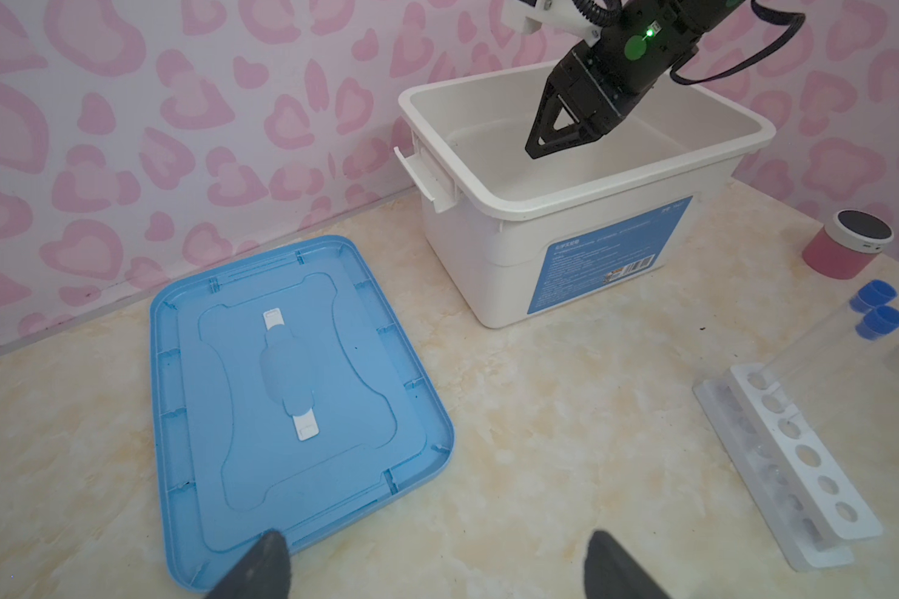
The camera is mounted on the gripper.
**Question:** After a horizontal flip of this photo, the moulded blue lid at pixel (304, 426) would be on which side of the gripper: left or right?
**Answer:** right

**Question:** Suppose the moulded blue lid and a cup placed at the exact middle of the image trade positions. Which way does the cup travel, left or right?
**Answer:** left

